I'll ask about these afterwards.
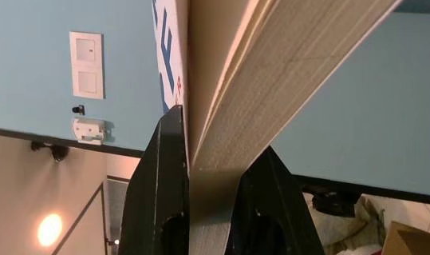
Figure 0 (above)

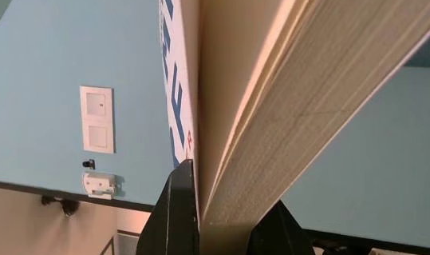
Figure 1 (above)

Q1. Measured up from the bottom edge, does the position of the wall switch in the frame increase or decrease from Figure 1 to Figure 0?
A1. increase

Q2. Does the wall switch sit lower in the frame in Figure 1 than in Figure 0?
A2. yes

